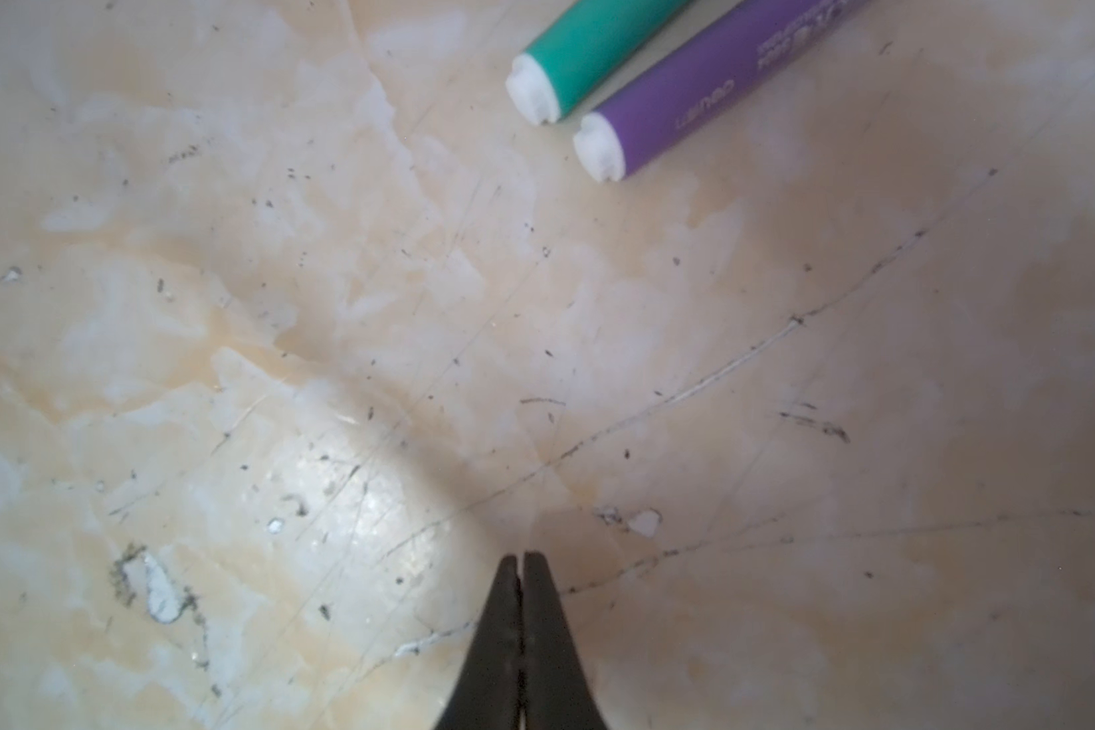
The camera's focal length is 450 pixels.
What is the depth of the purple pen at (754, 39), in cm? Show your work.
Real size ≈ 1.7 cm
Opposite edges: (732, 9), (776, 70)
Size in the image = √((776 - 732)² + (70 - 9)²) = 75 px
Depth = focal length × real size / size in the image = 450 × 1.7 / 75 = 10.2 cm
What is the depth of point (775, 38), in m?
0.101
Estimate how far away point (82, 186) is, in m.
0.113
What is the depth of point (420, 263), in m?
0.109
